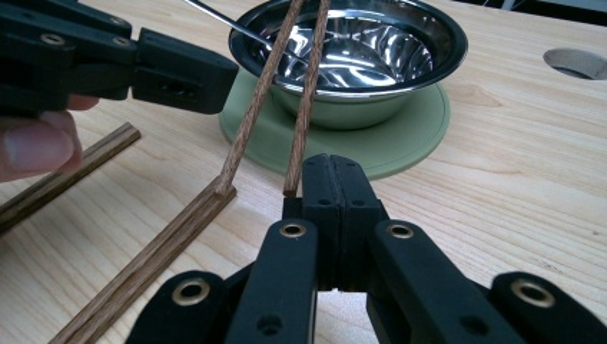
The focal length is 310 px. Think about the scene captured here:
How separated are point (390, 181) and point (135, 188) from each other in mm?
143

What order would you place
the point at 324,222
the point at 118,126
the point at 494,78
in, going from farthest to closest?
1. the point at 494,78
2. the point at 118,126
3. the point at 324,222

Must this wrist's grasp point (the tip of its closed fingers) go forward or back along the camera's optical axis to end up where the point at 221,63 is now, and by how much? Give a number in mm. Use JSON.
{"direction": "forward", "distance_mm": 19}

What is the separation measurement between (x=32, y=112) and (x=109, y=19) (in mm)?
43

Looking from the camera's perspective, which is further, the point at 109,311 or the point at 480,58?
the point at 480,58

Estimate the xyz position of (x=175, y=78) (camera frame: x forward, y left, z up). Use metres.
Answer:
(0.120, 0.049, 0.036)

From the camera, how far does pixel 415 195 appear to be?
0.546 feet

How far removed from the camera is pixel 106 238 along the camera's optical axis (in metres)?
0.154

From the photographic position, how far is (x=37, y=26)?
86 millimetres

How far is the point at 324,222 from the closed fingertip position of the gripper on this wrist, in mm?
40

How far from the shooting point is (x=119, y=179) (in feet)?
0.590

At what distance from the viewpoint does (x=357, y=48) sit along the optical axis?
9.07 inches

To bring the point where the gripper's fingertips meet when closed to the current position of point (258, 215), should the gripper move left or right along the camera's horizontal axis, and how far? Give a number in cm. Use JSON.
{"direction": "left", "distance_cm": 3.2}

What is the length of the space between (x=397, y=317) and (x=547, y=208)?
0.463ft

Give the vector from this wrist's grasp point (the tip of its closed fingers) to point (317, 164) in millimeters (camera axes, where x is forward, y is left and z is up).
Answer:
(-21, 5, 9)

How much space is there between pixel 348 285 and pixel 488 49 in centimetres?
27.8

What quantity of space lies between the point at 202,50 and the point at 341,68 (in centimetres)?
12.2

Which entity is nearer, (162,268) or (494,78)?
(162,268)

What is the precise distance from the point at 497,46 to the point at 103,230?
0.327 m

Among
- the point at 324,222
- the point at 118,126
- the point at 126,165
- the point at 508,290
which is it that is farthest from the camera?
the point at 118,126

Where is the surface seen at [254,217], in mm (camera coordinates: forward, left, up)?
(160, 25, -23)

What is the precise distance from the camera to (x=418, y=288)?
0.052 metres

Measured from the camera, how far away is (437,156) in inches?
7.28

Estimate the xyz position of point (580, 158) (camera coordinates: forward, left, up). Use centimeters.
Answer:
(18.1, -16.3, 0.8)

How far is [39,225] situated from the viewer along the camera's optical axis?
160 mm

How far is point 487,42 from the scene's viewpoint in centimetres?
27.7

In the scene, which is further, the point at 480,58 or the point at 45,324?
the point at 480,58
